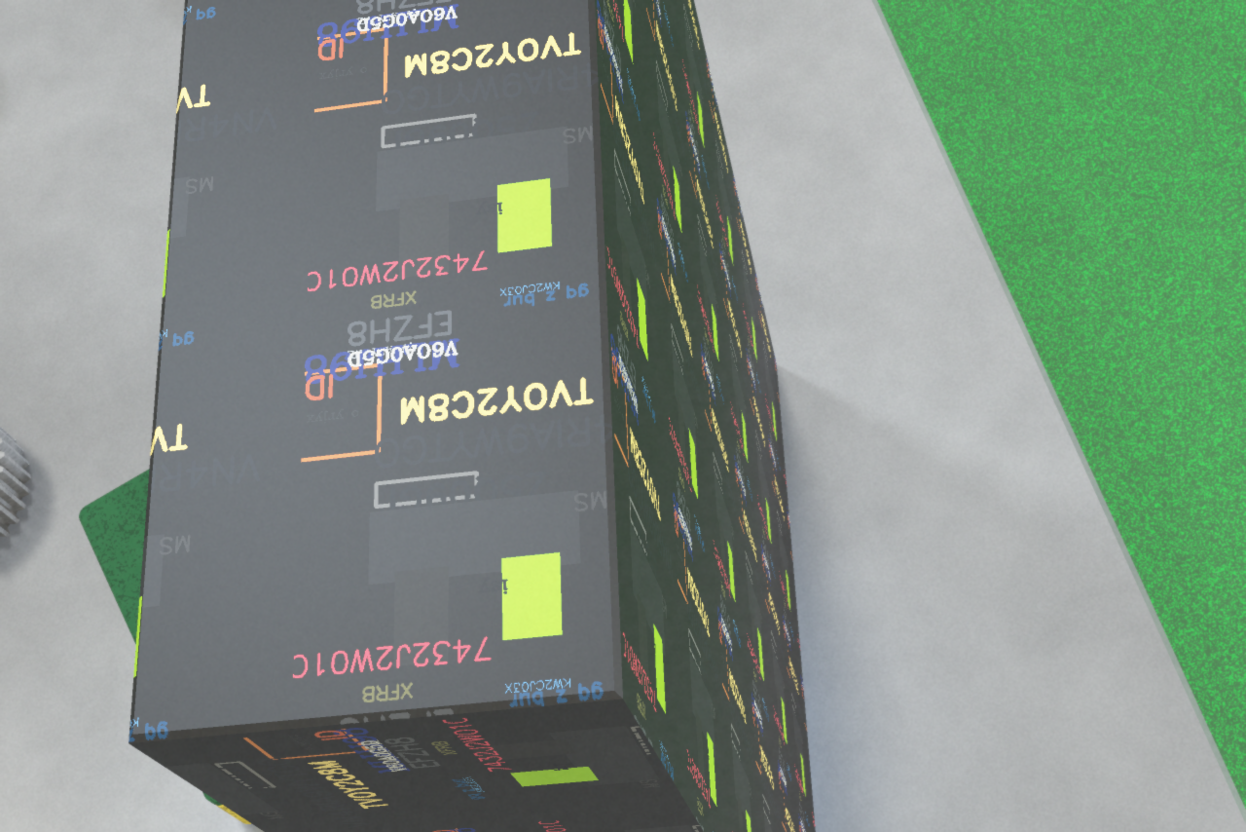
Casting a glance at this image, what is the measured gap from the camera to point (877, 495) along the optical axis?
1.804ft

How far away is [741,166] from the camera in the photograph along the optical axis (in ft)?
1.986

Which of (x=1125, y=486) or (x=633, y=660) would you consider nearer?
(x=633, y=660)

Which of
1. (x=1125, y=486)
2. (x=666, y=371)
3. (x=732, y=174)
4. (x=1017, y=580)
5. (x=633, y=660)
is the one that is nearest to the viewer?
(x=633, y=660)

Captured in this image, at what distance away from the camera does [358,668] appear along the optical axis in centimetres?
21.4

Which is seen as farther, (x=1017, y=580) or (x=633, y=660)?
(x=1017, y=580)

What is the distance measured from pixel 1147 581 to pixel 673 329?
3.587 feet

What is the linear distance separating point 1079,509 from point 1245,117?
102.5 centimetres

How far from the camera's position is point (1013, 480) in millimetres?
544

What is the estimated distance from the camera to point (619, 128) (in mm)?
260

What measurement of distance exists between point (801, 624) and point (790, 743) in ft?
0.278

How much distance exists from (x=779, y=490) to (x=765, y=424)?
0.032m

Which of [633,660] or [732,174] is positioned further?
[732,174]

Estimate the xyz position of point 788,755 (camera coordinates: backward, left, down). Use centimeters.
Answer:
(-44.5, -3.9, 8.0)

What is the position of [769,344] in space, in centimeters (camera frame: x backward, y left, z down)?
(-54.8, -4.3, -2.1)

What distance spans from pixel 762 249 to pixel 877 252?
0.118ft

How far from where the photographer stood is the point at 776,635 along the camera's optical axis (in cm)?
44.7

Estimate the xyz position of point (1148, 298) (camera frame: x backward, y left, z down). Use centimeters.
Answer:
(-141.4, -39.4, -8.8)

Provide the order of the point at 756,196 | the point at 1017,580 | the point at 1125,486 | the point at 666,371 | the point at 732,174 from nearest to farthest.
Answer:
the point at 666,371 → the point at 732,174 → the point at 1017,580 → the point at 756,196 → the point at 1125,486

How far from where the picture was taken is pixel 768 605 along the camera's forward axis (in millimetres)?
433

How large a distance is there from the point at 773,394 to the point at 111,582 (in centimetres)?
19.9

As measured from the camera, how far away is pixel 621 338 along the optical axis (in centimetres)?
23.9

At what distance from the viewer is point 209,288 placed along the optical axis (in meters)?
0.240
